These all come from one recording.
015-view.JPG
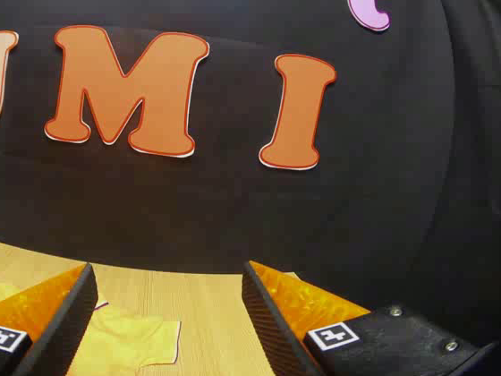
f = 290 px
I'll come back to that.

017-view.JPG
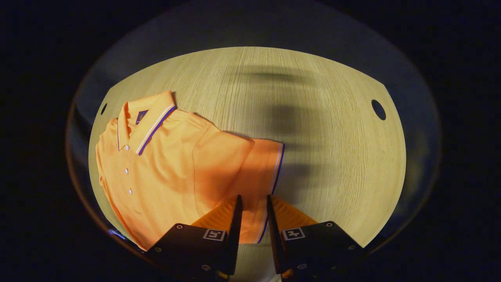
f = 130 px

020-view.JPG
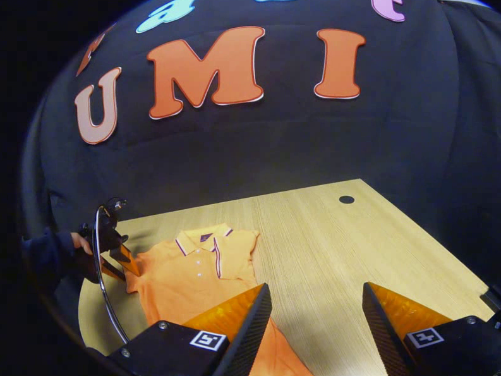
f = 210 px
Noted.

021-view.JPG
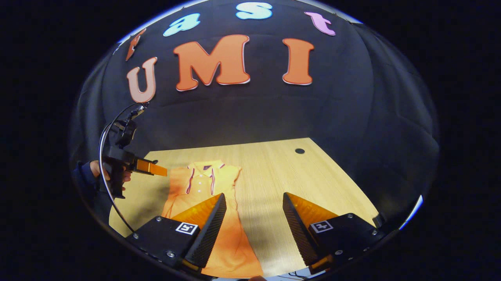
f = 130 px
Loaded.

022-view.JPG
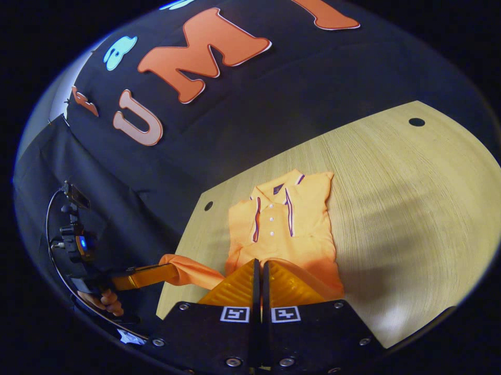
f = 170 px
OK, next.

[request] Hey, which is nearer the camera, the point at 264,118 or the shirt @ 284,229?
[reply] The shirt @ 284,229 is nearer.
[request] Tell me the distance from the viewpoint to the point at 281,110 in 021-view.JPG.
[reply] Roughly 59.6 centimeters.
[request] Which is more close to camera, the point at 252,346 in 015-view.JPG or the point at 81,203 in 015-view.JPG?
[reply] The point at 252,346 in 015-view.JPG is closer to the camera.
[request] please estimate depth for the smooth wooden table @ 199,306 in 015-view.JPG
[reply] I'd say 58.9 centimeters.
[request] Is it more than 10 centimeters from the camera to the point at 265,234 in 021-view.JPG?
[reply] Yes.
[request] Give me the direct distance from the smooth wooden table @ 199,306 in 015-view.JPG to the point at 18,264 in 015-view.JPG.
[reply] Roughly 45.9 centimeters.
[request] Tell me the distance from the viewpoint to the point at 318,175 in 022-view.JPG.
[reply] It's roughly 37.1 centimeters from the lens.
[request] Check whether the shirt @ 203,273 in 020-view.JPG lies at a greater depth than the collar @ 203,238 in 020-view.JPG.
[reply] No.
